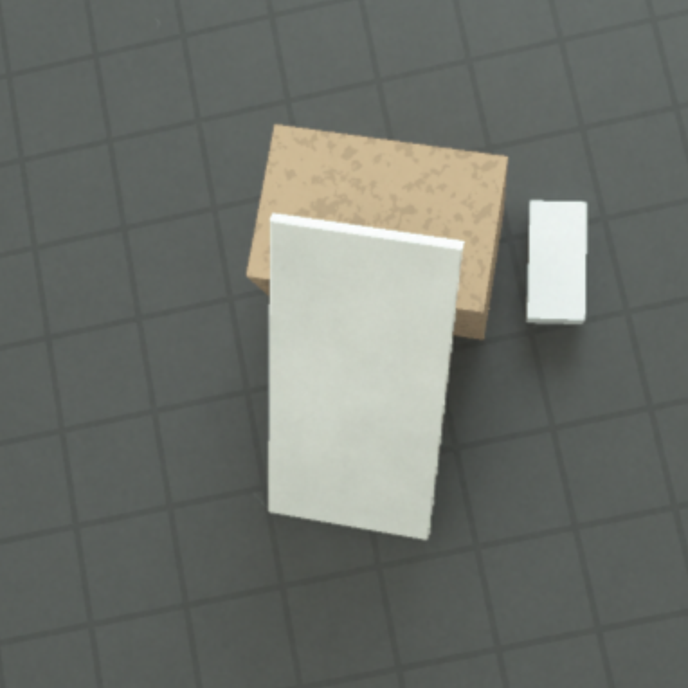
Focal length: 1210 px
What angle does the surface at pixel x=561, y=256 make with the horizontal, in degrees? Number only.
0
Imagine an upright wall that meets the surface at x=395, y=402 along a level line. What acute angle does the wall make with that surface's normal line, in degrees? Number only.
45
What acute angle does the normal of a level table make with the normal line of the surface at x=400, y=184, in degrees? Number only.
0
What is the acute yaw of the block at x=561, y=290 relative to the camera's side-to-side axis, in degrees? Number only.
87
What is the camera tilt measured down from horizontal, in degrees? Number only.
81
